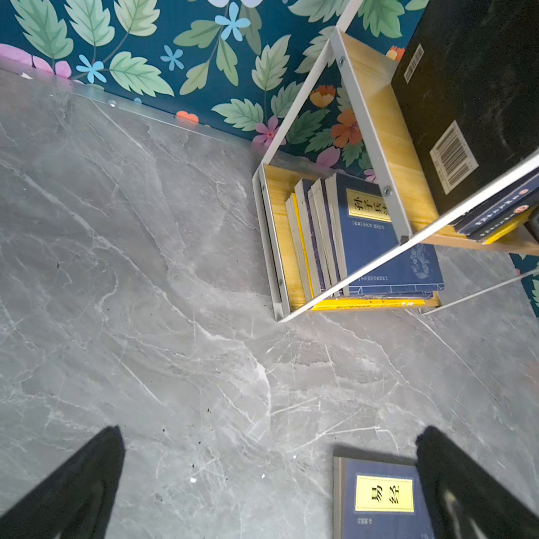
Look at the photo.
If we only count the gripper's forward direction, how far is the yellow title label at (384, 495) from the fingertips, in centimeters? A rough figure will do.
14 centimeters

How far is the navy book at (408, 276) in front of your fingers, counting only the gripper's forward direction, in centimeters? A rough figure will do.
28 centimeters

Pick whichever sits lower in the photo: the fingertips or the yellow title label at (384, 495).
the yellow title label at (384, 495)

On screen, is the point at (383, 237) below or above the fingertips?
above

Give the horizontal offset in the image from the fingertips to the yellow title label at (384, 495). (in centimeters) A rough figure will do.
right 13 centimeters

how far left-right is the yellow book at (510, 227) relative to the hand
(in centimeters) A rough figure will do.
right 18 centimeters

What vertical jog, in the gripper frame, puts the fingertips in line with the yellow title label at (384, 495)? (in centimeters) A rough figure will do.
down 28 centimeters

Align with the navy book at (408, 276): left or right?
right

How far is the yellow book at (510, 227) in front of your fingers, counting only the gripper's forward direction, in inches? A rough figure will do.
6 inches

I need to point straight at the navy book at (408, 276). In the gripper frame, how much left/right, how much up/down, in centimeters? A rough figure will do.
right 18 centimeters and down 9 centimeters

